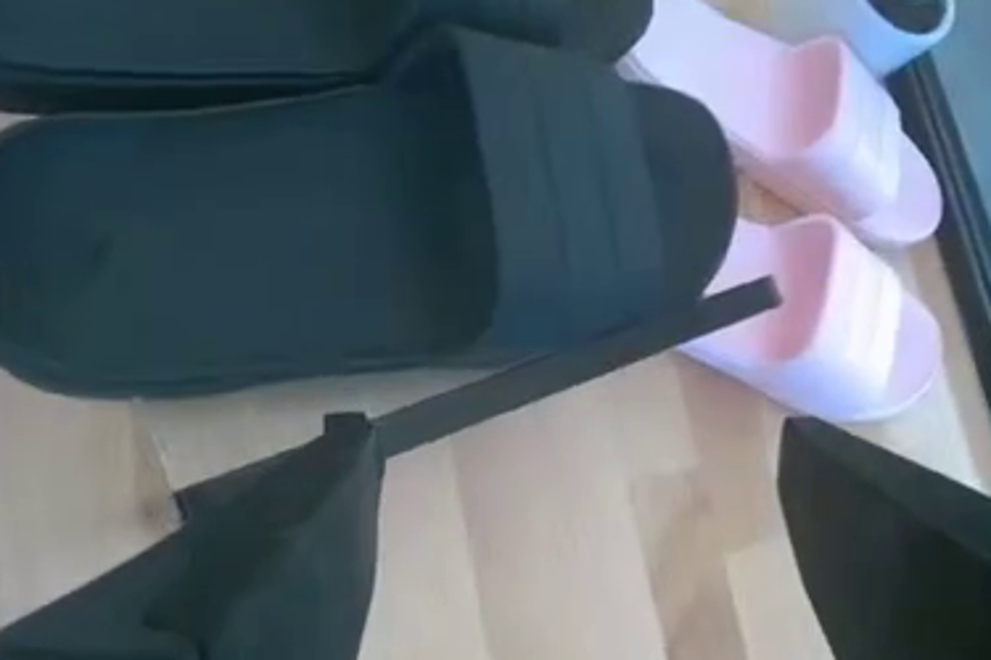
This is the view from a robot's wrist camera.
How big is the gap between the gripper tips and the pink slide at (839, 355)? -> Estimated at 39.7 cm.
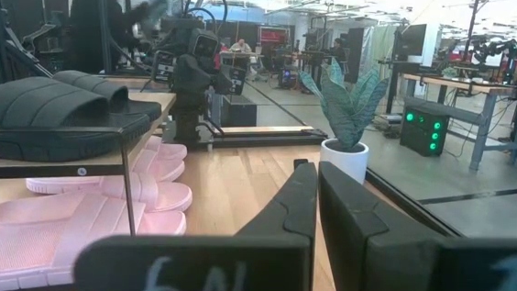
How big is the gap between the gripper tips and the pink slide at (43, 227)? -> Estimated at 41.5 cm.
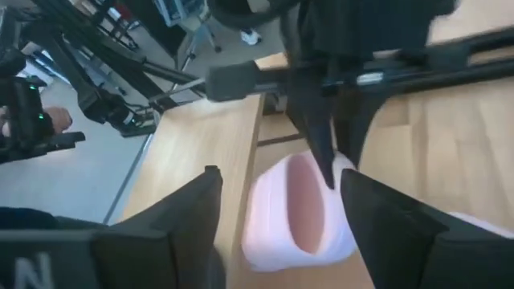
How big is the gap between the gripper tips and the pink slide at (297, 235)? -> Estimated at 13.2 cm.
